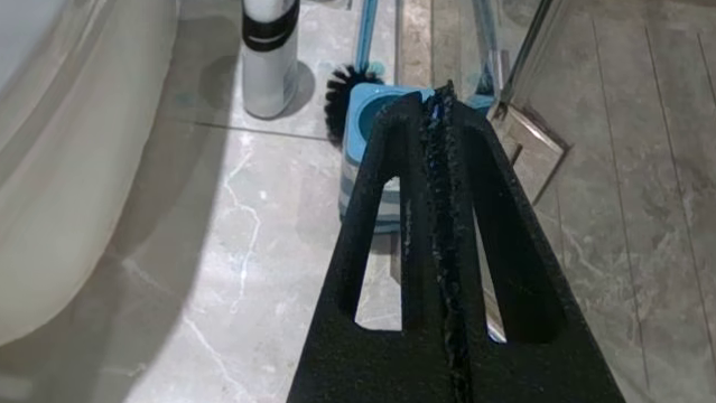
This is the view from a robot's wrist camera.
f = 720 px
In this image, the depth of the small white orange-capped cleaner bottle at pixel [271, 24] is roughly 78 cm.
In this image, the depth of the spot at [217, 278] is roughly 80 cm.
The camera sees the spot at [236, 68] at a depth of 94 cm.
From the lens, the spot at [291, 186] is about 87 cm away.
Relative to the camera, the spot at [669, 273] sits at a depth of 82 cm.
The spot at [712, 324] has a depth from the camera of 79 cm.
